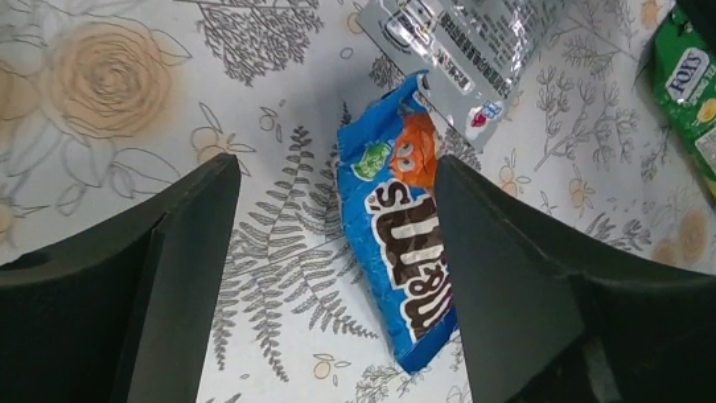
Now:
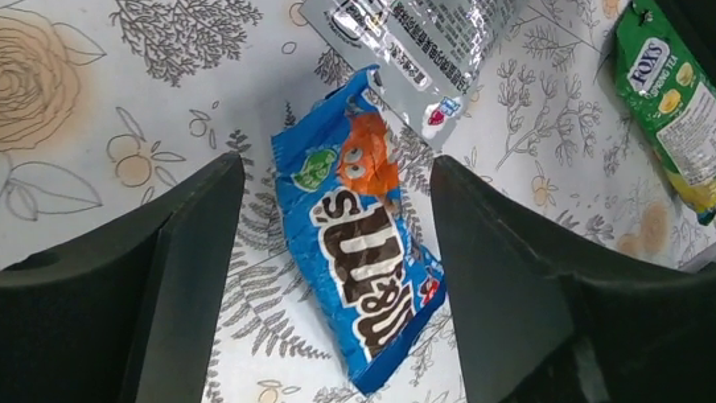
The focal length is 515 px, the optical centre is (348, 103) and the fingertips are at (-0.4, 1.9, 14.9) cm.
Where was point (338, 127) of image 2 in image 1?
[392, 124]
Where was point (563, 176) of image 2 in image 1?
[600, 180]
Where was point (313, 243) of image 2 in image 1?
[367, 229]
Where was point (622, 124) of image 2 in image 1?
[661, 132]
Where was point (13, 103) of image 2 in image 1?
[117, 97]
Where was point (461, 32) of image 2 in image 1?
[503, 40]
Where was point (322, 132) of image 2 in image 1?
[378, 128]
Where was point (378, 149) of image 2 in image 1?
[427, 146]
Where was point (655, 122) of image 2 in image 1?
[694, 130]
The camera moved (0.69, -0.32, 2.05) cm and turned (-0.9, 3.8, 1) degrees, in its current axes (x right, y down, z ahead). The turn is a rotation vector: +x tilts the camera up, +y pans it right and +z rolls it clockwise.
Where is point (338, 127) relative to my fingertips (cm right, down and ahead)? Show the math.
In image 1: (392, 124)
Lens distortion: small
Without the rotation = (392, 124) rotated by (0.9, -3.8, -1) degrees = (358, 115)
Shift in x = 358 - 338 = 20 px
Pixels from centre = 358 - 348 = 10 px
Depth = (focal length · move right - pixels from centre · move ahead) / shift = (515 · 0.69 - 10 · 2.05) / 20 = (355.35 - 20.5) / 20 = 334.85 / 20 = 16.7 cm
Right of the camera = (x - centre x) · depth / focal length = (338 - 348) · 16.7 / 515 = -0.3 cm
Down from the camera = (y - centre y) · depth / focal length = (127 - 103) · 16.7 / 515 = 0.8 cm
From the fingertips = (right, down, depth) - fingertips = (-0.3, 0.8, 16.7) - (-0.4, 1.9, 14.9) = (0.1, -1.1, 1.8) cm
Between the fingers? no
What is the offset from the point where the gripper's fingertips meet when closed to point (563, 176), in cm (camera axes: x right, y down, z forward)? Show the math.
In image 1: (600, 180)
Lens distortion: small
Without the rotation = (600, 180) rotated by (0.9, -3.8, -1) degrees = (560, 166)
Shift in y = 166 - 176 = -10 px
Pixels from centre = 166 - 103 = 63 px
Depth = (focal length · move down - pixels from centre · move ahead) / shift = (515 · (-0.32) - 63 · 2.05) / (-10) = (-164.8 - 129.15) / (-10) = -293.95 / (-10) = 29.4 cm
Right of the camera = (x - centre x) · depth / focal length = (563 - 348) · 29.4 / 515 = 12.3 cm
Down from the camera = (y - centre y) · depth / focal length = (176 - 103) · 29.4 / 515 = 4.2 cm
From the fingertips = (right, down, depth) - fingertips = (12.3, 4.2, 29.4) - (-0.4, 1.9, 14.9) = (12.7, 2.3, 14.5) cm
Between the fingers? no
